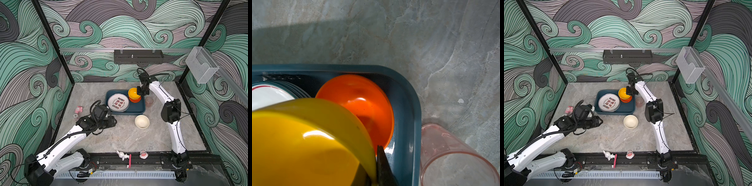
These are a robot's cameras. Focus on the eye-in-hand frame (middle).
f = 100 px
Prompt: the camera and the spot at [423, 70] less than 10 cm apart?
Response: No

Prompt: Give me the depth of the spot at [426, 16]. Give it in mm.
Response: 158 mm

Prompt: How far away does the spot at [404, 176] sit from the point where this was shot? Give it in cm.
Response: 16.4 cm

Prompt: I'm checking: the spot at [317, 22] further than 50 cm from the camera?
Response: No

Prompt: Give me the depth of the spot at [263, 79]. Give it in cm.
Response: 18.0 cm

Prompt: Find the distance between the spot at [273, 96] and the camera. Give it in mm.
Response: 178 mm

